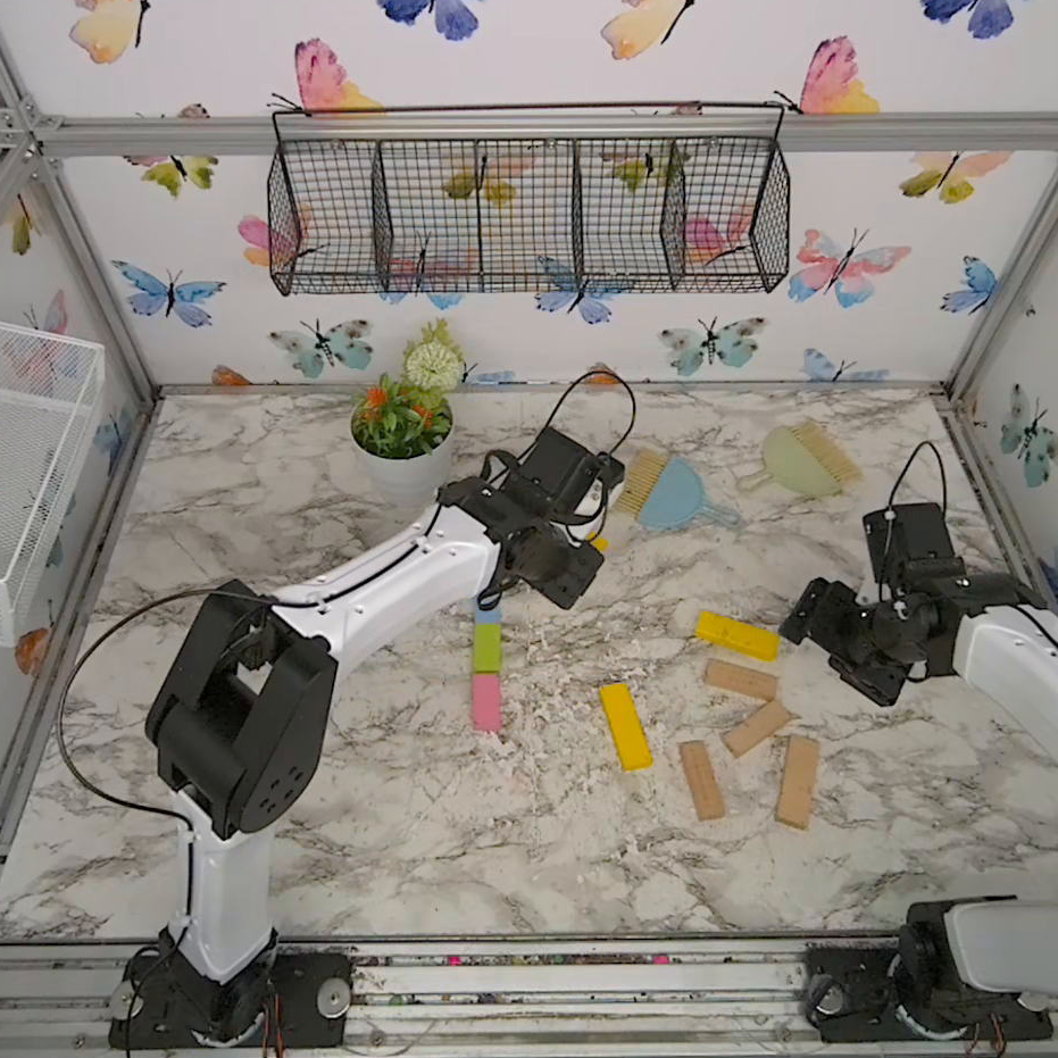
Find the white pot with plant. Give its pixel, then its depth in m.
(401, 423), 0.972 m
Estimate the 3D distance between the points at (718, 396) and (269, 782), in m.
0.907
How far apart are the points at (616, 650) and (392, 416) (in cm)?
36.6
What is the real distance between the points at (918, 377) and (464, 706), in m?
0.832
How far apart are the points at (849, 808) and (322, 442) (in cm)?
77.7
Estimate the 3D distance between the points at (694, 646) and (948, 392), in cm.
60.2
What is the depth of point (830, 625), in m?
0.796
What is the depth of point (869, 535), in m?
0.747
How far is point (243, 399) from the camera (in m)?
1.233
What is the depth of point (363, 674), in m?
0.959
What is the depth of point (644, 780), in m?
0.882
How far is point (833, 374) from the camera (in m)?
1.272
